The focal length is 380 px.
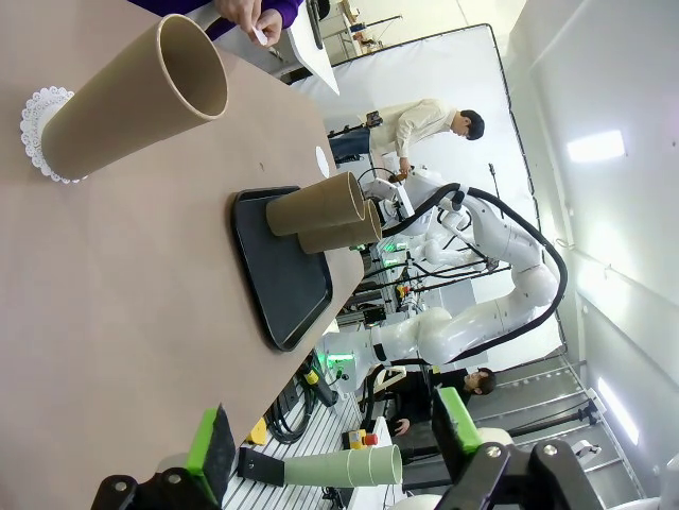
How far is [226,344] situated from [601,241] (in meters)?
3.67

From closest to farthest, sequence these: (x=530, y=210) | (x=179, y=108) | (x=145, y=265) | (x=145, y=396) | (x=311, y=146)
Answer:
(x=179, y=108) < (x=145, y=396) < (x=145, y=265) < (x=311, y=146) < (x=530, y=210)

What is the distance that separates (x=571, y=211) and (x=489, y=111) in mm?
1450

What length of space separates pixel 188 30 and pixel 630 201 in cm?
325.5

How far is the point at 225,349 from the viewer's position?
46.1 centimetres

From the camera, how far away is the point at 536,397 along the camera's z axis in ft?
12.53

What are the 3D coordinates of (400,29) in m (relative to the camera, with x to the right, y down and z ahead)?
(0.731, -2.545, 3.632)

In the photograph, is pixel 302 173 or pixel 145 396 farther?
pixel 302 173

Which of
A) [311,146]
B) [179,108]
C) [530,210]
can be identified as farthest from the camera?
[530,210]

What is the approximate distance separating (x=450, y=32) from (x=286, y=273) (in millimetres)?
3326

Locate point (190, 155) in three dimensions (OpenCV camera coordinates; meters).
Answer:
(-0.189, -0.141, 0.471)

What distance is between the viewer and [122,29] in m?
0.35

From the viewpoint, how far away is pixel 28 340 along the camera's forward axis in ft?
0.68

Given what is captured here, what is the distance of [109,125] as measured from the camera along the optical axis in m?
0.22

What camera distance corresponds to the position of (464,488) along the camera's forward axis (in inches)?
2.93

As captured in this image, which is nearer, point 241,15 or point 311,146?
point 241,15

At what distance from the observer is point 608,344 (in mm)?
3133

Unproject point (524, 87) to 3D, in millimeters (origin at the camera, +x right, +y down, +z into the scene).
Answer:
(2084, -1908, 3547)

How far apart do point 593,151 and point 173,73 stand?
354.1 cm

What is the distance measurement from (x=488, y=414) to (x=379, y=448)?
3730 mm

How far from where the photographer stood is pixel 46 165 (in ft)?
0.80

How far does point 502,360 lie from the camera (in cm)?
297.3
